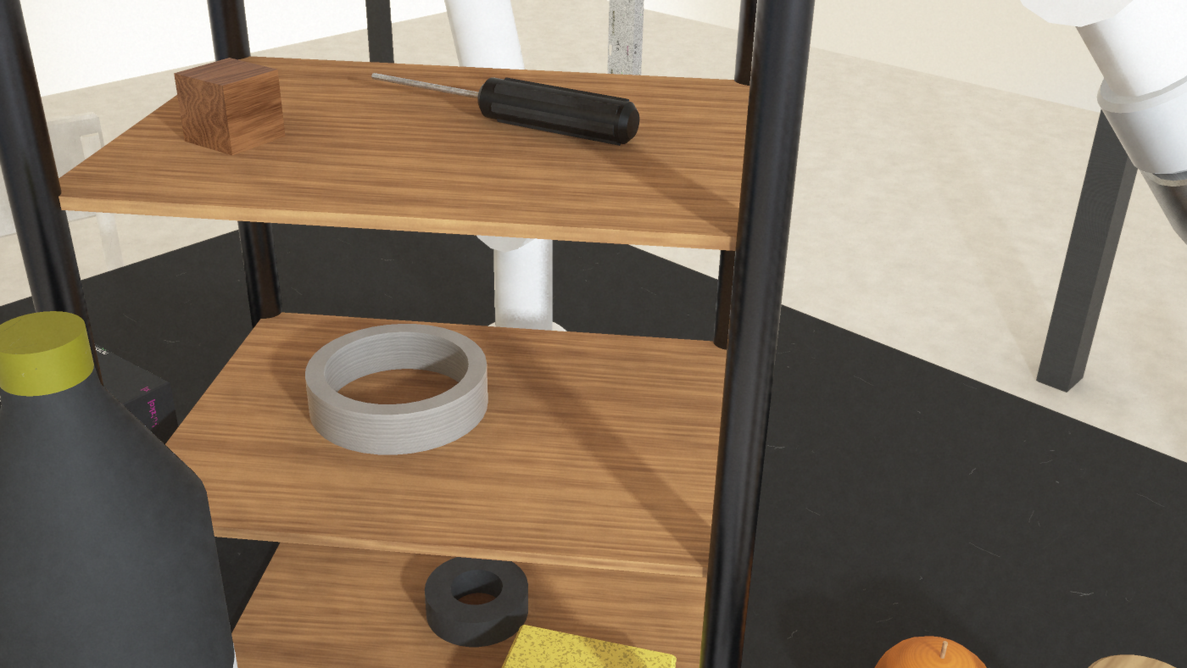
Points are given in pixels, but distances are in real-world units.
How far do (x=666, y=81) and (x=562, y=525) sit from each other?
0.789ft

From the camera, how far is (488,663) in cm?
67.5

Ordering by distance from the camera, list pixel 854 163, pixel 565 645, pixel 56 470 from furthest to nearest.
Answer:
pixel 854 163
pixel 565 645
pixel 56 470

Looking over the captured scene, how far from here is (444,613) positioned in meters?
0.684

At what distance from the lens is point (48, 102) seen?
4.581 meters

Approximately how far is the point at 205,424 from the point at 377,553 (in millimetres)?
195

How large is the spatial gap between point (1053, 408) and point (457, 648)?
2349 mm

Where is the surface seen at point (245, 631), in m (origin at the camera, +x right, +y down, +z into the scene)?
(-0.210, 0.180, 0.694)

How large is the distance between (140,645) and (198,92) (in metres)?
0.231

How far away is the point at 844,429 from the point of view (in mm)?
912

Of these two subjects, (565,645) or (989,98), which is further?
(989,98)

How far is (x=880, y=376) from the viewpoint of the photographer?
985 mm

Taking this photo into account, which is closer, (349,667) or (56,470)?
(56,470)

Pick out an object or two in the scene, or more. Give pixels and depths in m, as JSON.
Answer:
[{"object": "screwdriver", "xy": [547, 108], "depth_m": 0.522}, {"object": "block", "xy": [230, 105], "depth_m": 0.490}]

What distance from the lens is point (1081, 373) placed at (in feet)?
9.240

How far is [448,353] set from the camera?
64.1 centimetres

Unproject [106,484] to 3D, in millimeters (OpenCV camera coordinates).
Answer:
(-166, 51, 392)

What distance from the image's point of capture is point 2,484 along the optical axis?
38.5cm
